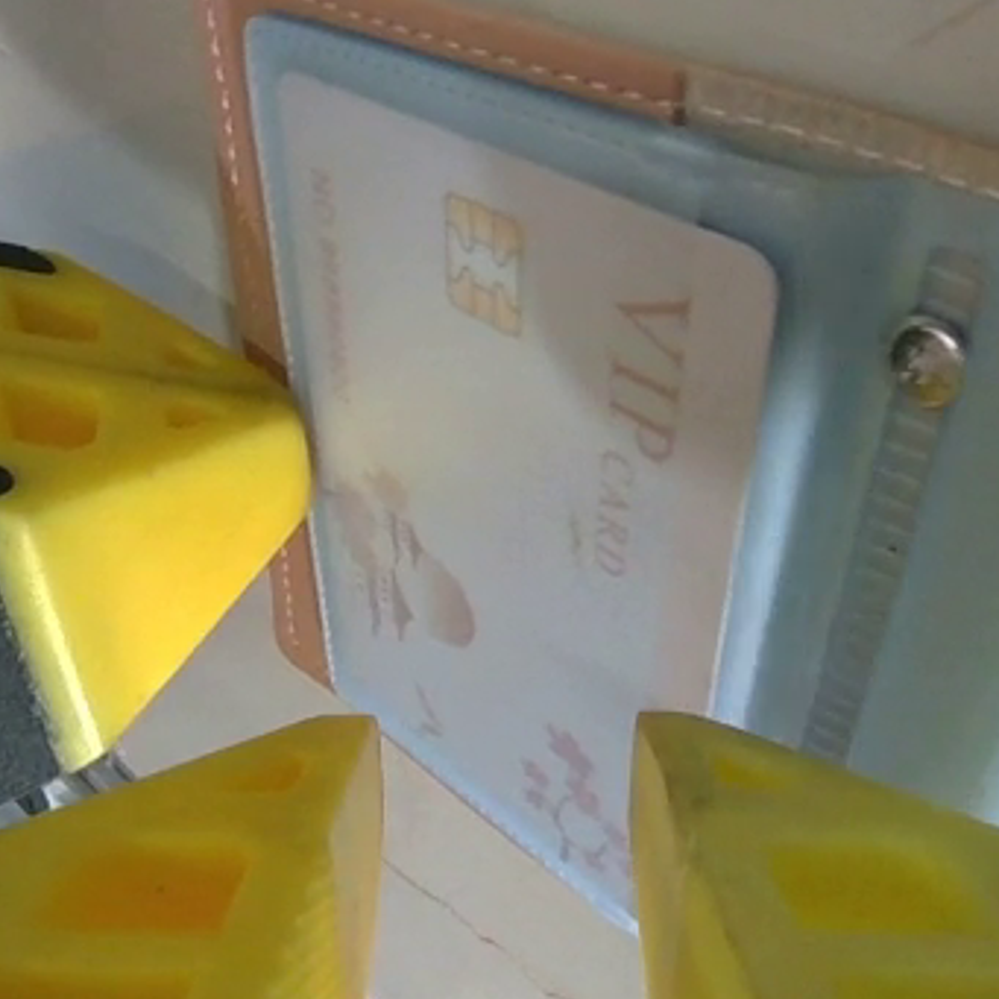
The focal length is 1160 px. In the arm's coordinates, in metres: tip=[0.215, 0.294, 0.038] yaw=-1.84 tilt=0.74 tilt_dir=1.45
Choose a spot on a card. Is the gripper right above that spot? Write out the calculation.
Card: at (528, 449)
Where the gripper would land: (643, 648)
Gap right in the image ≈ -0.014 m
Gap up in the image ≈ 0.016 m
Image right, in the arm's axes = (cos(yaw), sin(yaw)) = (cos(-1.84), sin(-1.84)) = (-0.266, -0.964)
Image up, in the arm's axes = (-sin(yaw), cos(yaw)) = (0.964, -0.266)
Move = gap right * image right + gap up * image up = -0.014 * (-0.266, -0.964) + 0.016 * (0.964, -0.266) = (0.019, 0.009) m
Target = tip + move = (0.215, 0.294) + (0.019, 0.009) = (0.234, 0.303) m
Distance to move = sqrt(0.019^2 + 0.009^2) = 0.021 m
Lined up (within 0.02 m)? 0.021 >= 0.02, so no
